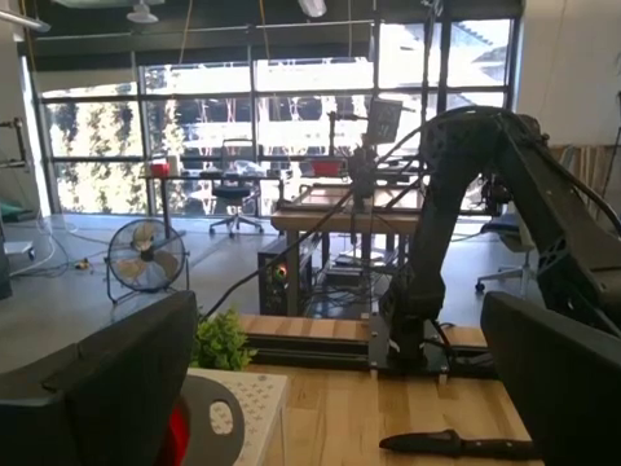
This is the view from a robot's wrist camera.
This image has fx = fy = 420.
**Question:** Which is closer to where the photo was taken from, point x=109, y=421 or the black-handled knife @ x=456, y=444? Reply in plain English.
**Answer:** Measured from the camera, the closer of point x=109, y=421 and the black-handled knife @ x=456, y=444 is point x=109, y=421.

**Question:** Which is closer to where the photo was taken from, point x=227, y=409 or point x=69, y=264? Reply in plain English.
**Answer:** Measured from the camera, the closer of point x=227, y=409 and point x=69, y=264 is point x=227, y=409.

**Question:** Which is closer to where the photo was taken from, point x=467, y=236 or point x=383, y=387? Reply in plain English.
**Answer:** Measured from the camera, the closer of point x=467, y=236 and point x=383, y=387 is point x=383, y=387.

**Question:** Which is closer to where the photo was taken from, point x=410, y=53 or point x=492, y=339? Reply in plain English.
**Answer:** Measured from the camera, the closer of point x=410, y=53 and point x=492, y=339 is point x=492, y=339.

